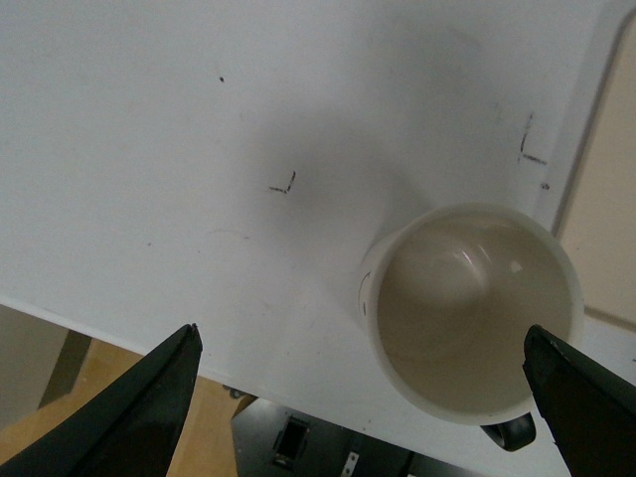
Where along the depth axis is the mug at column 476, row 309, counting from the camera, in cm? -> 25 cm
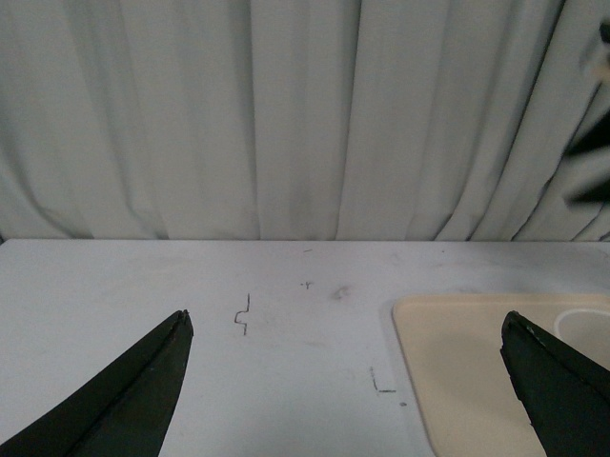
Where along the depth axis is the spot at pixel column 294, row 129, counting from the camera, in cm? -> 48 cm
